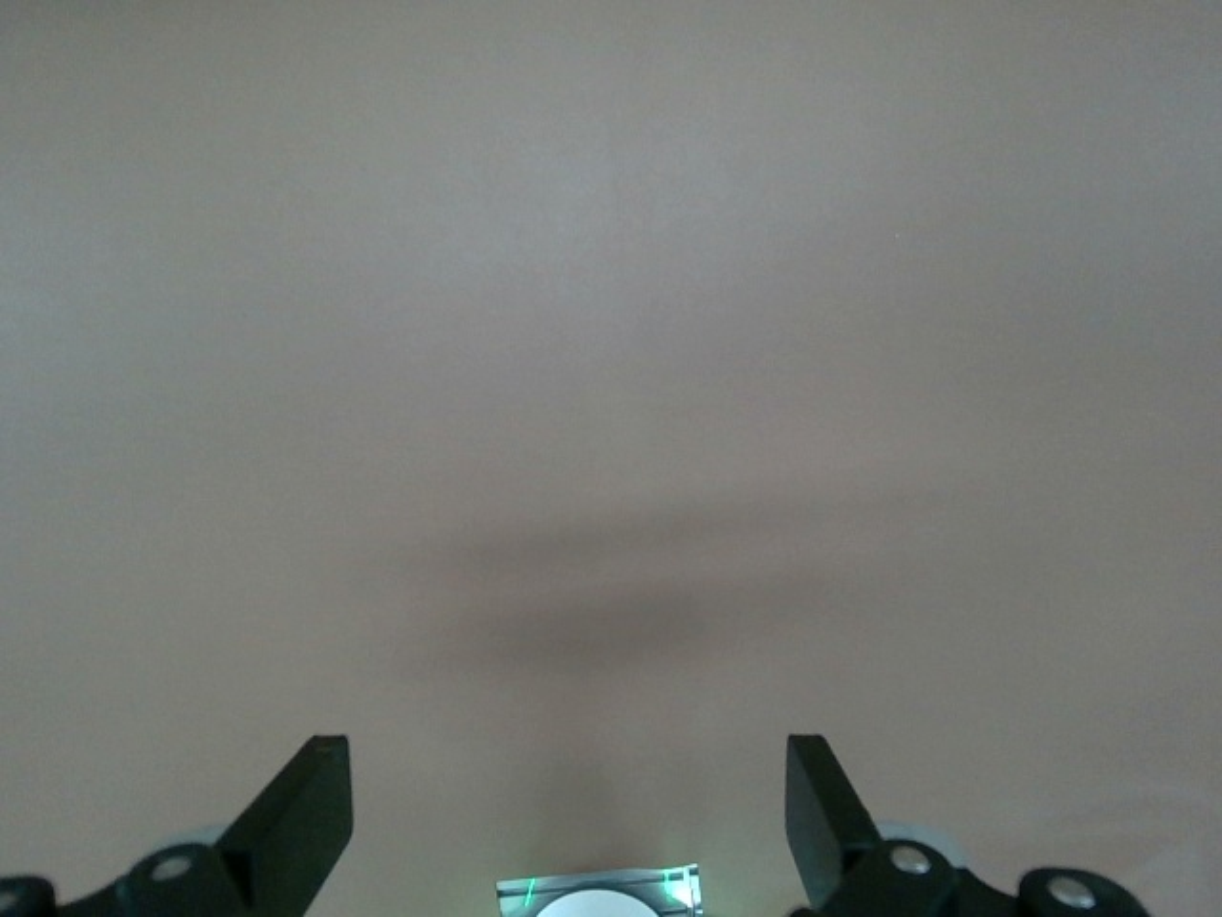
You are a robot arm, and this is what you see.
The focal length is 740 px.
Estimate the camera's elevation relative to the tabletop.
The camera is at 61.5 centimeters.

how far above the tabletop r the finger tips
The drop is 46.6 centimeters.

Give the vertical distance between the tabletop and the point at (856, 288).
Its height is 0.0 centimeters.

